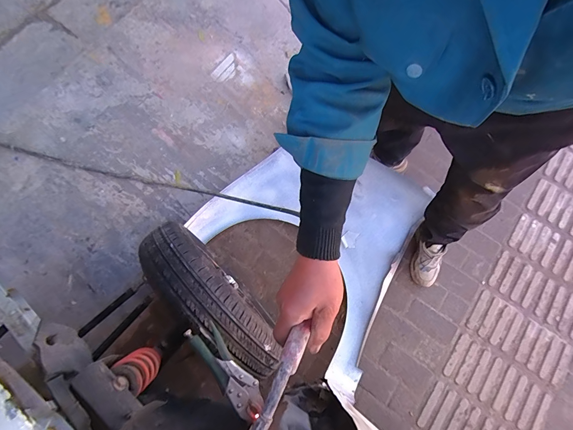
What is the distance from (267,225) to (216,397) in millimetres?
643

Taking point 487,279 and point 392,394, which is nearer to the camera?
point 392,394

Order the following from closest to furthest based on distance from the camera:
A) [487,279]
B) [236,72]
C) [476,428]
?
[476,428] < [487,279] < [236,72]

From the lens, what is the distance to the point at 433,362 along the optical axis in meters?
1.149

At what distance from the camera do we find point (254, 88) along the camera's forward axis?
4.577ft

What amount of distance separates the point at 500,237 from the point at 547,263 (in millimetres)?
210

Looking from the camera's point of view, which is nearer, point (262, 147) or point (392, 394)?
point (392, 394)

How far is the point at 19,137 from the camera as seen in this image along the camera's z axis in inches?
45.82

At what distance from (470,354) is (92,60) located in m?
1.867

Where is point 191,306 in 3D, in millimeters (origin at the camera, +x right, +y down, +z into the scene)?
(-210, 202, 683)

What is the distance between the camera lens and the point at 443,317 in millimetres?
1202

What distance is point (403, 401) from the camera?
3.621 feet

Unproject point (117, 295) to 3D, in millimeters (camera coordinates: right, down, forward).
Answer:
(-635, 303, 1161)

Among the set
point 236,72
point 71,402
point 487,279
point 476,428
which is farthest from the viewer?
point 236,72

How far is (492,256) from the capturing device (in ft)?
4.212

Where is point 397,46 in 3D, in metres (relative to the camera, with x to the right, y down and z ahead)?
(0.101, -0.153, 0.281)

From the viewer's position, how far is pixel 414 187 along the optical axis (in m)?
1.276

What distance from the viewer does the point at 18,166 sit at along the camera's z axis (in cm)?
114.3

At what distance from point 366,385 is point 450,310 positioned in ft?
1.440

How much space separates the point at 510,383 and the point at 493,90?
1.338 meters

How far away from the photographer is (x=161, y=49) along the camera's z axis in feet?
4.326

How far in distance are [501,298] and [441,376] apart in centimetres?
39.8

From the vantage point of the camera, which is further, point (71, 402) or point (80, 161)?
point (80, 161)
